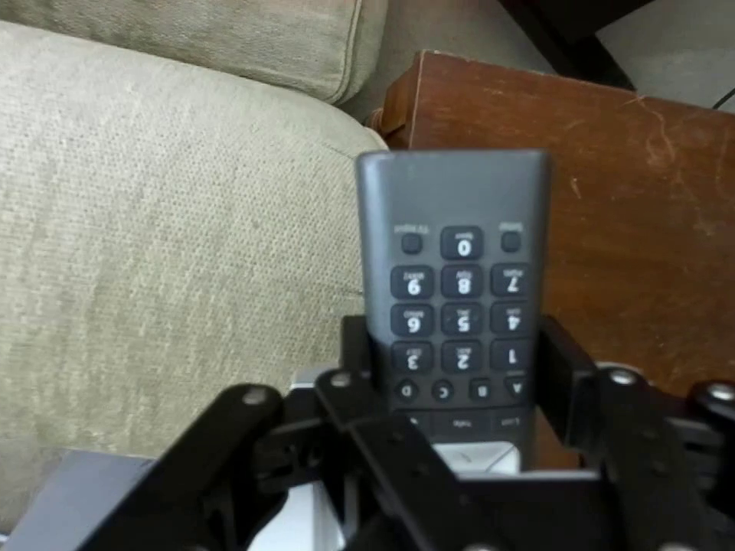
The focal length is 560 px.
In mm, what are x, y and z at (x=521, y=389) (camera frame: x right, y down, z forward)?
(42, 31, 153)

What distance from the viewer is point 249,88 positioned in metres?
0.409

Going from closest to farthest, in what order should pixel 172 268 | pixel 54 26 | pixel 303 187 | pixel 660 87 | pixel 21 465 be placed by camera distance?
pixel 172 268
pixel 303 187
pixel 54 26
pixel 21 465
pixel 660 87

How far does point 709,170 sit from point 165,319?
519 mm

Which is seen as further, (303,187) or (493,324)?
(303,187)

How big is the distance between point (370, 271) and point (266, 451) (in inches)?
2.23

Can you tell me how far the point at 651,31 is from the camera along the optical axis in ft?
3.918

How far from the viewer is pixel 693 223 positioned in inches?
21.76

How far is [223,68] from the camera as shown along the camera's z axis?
563 mm

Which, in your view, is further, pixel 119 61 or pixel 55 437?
pixel 119 61

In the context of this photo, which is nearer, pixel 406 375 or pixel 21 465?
pixel 406 375

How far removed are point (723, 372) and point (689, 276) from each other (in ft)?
0.346

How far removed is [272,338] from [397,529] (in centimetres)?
25.9

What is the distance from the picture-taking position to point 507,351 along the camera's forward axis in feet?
0.494

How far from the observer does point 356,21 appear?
1.957ft

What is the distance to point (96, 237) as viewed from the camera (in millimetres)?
305

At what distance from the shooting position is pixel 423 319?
0.488ft

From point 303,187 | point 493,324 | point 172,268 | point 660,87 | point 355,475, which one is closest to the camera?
point 355,475

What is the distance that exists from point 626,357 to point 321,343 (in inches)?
13.45

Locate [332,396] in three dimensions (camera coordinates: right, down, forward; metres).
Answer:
(-0.007, 0.026, 0.119)

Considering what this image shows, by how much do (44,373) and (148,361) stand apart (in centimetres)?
5.6

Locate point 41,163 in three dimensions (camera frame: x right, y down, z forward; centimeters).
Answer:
(-17.9, -6.2, 30.3)

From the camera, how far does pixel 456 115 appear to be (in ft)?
1.590
